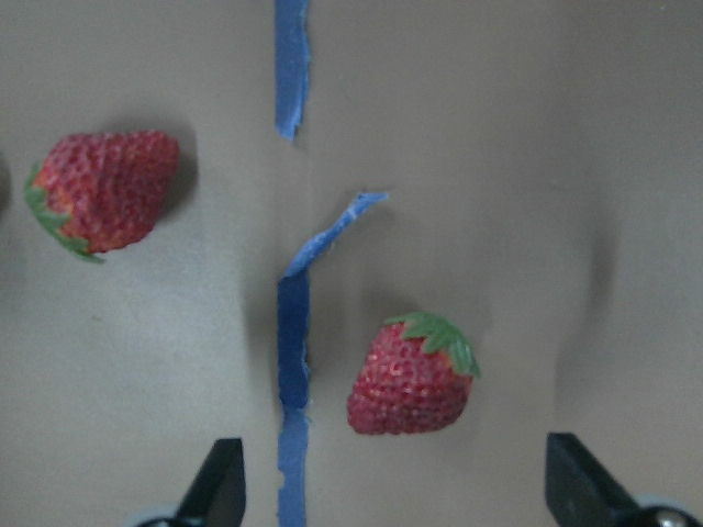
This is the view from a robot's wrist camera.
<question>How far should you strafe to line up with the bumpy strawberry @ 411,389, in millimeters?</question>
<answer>right 3 millimeters</answer>
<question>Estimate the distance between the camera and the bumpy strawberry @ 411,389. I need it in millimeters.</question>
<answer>133 millimeters</answer>
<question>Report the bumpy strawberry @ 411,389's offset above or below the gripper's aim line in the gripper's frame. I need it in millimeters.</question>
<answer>up 28 millimeters</answer>
